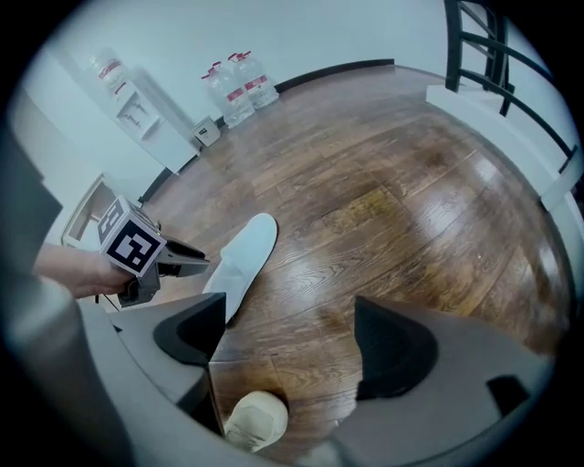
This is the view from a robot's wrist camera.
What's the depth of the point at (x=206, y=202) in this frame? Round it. 54 centimetres.
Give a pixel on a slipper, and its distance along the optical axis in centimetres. (x=245, y=256), 33 centimetres
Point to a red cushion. Not in view.
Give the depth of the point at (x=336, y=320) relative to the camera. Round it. 22 centimetres.
